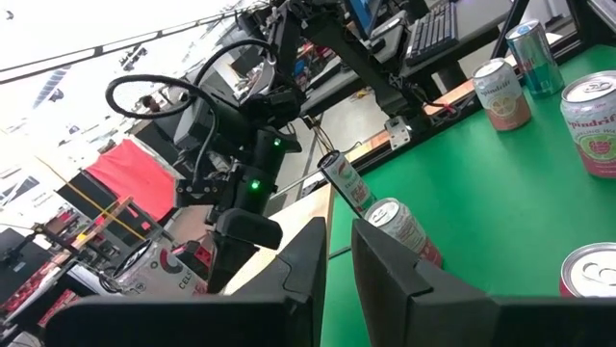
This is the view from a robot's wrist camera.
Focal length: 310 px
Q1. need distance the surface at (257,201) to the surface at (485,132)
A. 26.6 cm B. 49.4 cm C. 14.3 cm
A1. B.

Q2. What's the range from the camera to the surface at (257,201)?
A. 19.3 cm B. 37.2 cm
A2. B.

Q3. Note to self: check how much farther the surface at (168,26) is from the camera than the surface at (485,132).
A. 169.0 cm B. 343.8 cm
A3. B.

